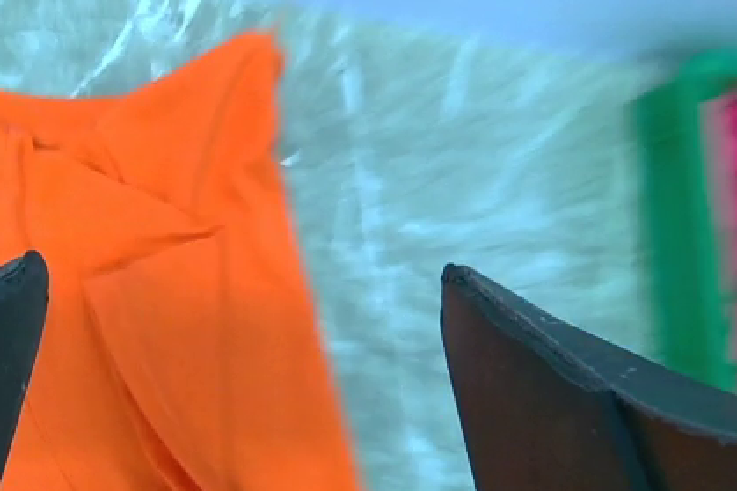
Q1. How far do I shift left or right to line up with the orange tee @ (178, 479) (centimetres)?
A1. left by 3.6

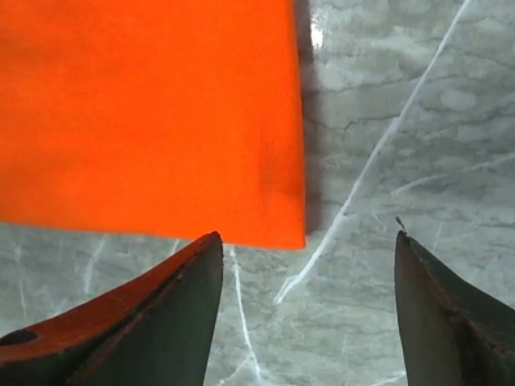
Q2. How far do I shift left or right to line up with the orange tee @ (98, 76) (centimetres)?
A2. left by 6.8

